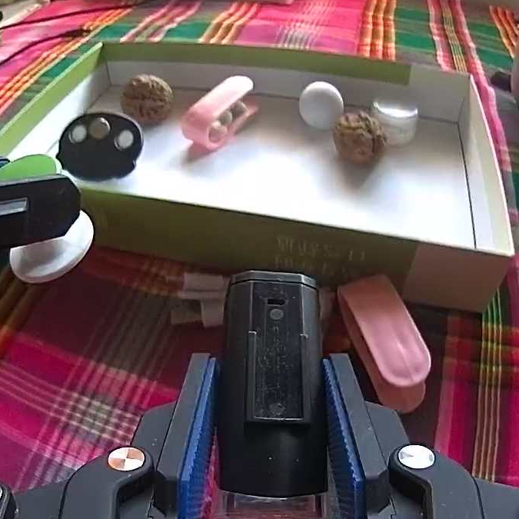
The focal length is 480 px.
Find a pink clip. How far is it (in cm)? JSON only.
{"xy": [384, 335], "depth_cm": 15.0}
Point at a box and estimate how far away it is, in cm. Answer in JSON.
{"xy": [423, 217], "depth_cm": 21.7}
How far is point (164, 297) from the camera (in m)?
0.190
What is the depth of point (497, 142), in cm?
26.4
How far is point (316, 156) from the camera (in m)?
0.249
